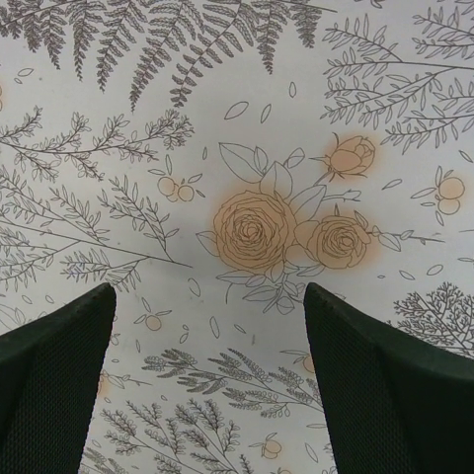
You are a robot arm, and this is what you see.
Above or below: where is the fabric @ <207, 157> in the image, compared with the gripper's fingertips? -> Above.
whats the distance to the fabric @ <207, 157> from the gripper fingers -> 0.069 m.
